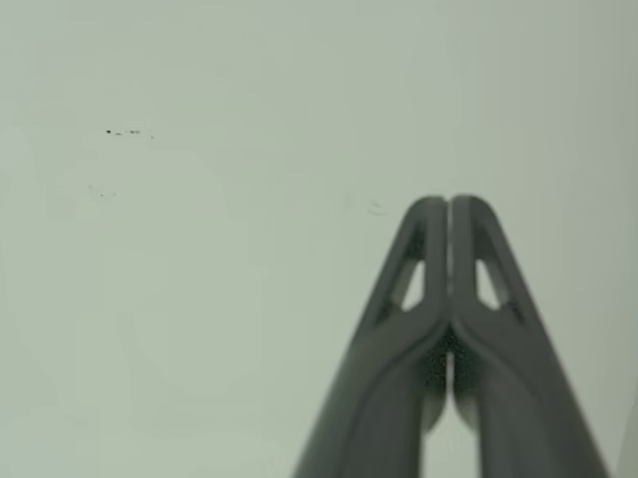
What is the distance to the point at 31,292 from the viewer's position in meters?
0.947

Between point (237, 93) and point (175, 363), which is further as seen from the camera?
point (175, 363)

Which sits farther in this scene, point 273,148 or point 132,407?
point 132,407

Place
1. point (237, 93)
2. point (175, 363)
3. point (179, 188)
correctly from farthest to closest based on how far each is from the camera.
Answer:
point (175, 363) > point (179, 188) > point (237, 93)

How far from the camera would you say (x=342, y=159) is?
0.731 m

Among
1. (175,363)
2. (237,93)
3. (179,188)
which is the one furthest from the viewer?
(175,363)

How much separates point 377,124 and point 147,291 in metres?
0.379

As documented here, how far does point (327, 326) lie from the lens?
0.896m

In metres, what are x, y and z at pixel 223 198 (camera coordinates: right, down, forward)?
(-0.101, -0.045, 0.795)

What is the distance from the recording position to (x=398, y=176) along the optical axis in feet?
2.400

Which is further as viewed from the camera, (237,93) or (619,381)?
(619,381)

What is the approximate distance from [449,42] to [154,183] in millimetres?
359

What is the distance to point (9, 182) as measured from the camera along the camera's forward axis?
83.6 cm

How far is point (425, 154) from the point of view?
2.325ft

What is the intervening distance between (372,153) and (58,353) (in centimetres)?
54.7

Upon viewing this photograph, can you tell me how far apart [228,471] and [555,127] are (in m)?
0.731

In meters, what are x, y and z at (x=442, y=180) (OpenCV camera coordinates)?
(0.125, -0.059, 0.711)

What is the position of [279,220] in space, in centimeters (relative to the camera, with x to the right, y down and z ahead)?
(-4.1, -2.2, 80.1)

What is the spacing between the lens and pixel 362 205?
0.766 metres

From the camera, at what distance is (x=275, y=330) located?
3.009 feet

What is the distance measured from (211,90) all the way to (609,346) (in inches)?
21.86

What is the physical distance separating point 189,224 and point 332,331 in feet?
0.721

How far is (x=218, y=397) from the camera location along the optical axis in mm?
1026
